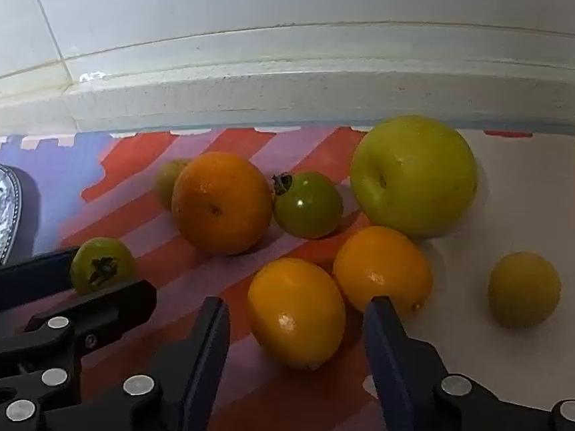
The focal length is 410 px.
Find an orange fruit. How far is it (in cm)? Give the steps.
Location: (295, 302)
Endpoints: (292, 257), (301, 368)
Span in the image = sqrt((301 - 292)^2 + (368 - 257)^2) = 111 px
Real span: about 3.6 cm
Depth = focal length * real span / span in the image = 410 * 3.6 / 111 = 13.3 cm
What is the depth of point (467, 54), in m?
0.178
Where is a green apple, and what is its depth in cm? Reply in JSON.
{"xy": [414, 167], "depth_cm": 13.9}
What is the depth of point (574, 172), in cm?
16.7
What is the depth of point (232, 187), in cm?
15.4
